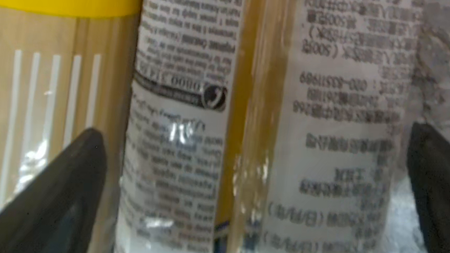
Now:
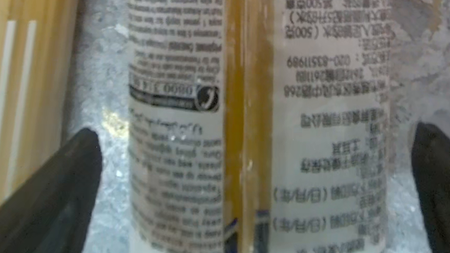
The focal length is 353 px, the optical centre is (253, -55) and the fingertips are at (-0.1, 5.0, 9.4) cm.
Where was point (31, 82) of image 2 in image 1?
[96, 118]
